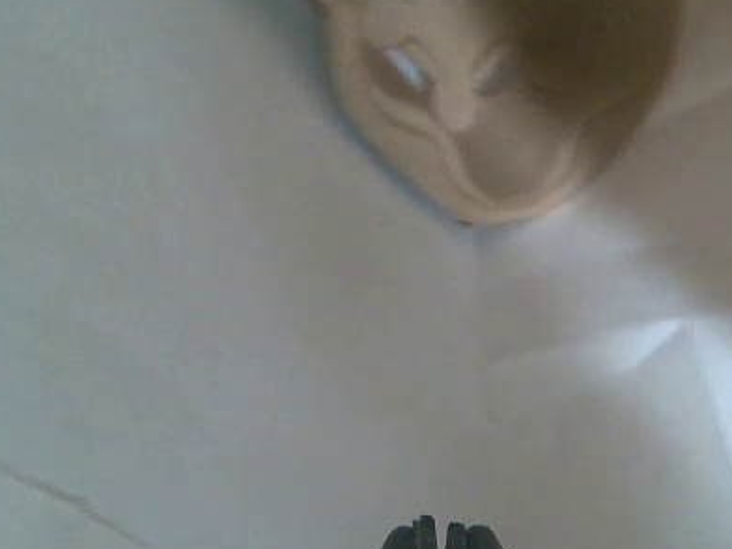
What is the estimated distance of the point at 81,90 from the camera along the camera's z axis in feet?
0.679

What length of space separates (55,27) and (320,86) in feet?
0.251

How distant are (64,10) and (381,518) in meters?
0.175

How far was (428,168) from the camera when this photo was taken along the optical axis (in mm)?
250

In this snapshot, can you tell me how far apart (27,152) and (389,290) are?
0.112m

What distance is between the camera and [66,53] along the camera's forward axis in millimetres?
209

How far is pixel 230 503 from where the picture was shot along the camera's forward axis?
0.683 feet

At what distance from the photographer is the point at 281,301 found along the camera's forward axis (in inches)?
8.68

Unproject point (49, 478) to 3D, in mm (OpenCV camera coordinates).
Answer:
(-87, 56, 204)

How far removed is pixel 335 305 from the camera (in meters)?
0.230

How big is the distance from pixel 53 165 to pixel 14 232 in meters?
0.022

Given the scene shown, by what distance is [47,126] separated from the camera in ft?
0.665

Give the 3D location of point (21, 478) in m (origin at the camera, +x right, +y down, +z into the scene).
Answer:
(-0.092, 0.055, 0.200)

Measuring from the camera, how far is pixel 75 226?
19.5 cm

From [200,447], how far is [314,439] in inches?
1.33

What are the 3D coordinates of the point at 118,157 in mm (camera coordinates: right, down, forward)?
(-67, -31, 205)

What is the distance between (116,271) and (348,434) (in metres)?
0.083

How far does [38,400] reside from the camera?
20.4cm
